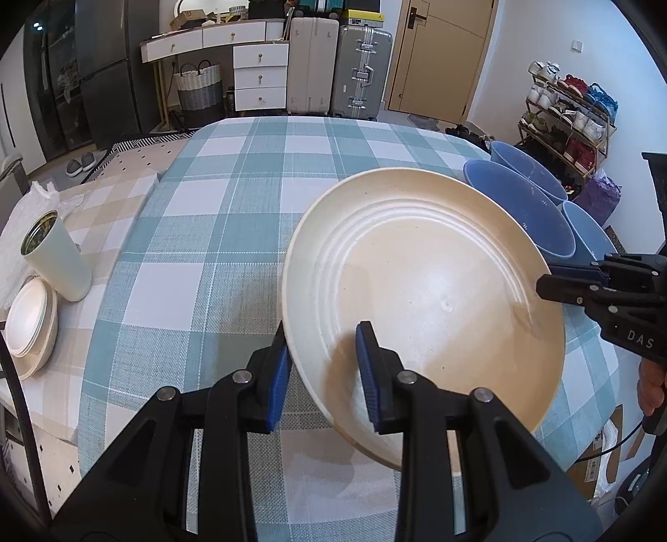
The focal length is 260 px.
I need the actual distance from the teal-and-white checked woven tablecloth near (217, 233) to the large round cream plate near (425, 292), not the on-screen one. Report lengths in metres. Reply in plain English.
The estimated distance from the large round cream plate near (425, 292) to the teal-and-white checked woven tablecloth near (217, 233) is 0.256 m.

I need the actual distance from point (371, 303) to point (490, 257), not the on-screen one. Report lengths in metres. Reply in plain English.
The estimated distance from point (490, 257) to point (371, 303) is 0.124 m.

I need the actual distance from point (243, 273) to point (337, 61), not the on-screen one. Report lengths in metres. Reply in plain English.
The estimated distance from point (337, 61) to point (243, 273) is 2.013 m.

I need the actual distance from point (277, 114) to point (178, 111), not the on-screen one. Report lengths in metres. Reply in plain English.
The estimated distance from point (178, 111) to point (277, 114) is 1.062 m.

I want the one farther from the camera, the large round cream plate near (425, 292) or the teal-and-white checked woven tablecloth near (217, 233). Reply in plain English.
For the large round cream plate near (425, 292) versus the teal-and-white checked woven tablecloth near (217, 233), the deeper object is the teal-and-white checked woven tablecloth.

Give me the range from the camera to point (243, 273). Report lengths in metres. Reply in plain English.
The depth of point (243, 273) is 0.273 m.

